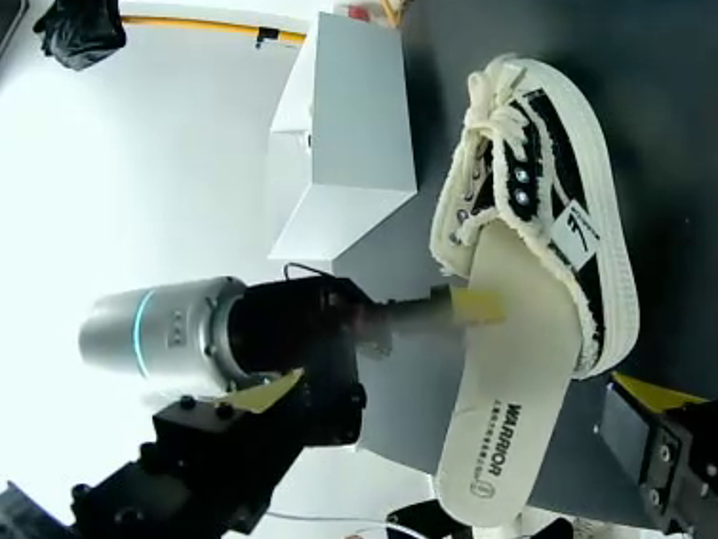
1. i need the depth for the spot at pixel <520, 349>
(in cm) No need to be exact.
24 centimetres.
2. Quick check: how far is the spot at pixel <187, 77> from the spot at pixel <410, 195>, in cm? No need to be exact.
169 centimetres.
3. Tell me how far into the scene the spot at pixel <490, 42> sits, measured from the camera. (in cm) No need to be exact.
36 centimetres.
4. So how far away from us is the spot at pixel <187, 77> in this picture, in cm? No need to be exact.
167 centimetres.
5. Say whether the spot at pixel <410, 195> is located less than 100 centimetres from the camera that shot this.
Yes.
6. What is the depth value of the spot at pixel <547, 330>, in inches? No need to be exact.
9 inches.
